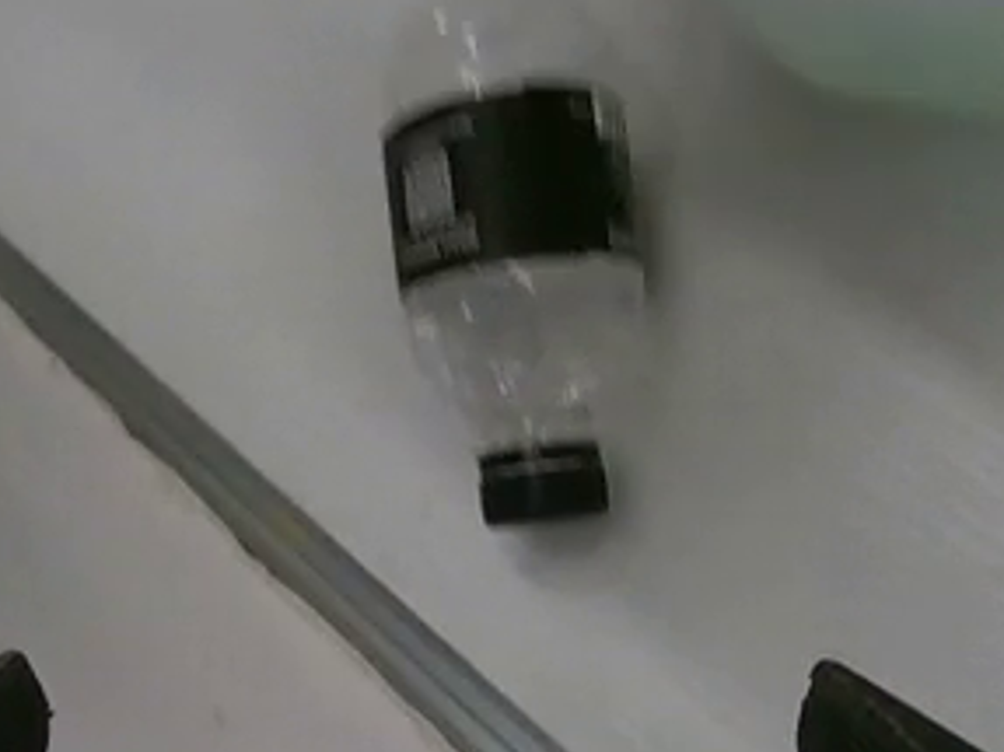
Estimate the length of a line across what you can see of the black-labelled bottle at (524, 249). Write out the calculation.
True span ≈ 6.0 cm
Edges: (396, 267), (639, 234)
Span in pixels = sqrt((639 - 396)^2 + (267 - 234)^2) = 245 px
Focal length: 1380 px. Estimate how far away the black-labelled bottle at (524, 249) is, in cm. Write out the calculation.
Distance = focal length * true span / span in pixels = 1380 * 6.0 / 245 = 33.8 cm
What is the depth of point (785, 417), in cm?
34.0
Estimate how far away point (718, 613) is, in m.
0.344
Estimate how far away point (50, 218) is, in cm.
47.5
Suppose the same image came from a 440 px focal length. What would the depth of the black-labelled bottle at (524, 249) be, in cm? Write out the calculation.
Distance = focal length * true span / span in pixels = 440 * 6.0 / 245 = 10.8 cm
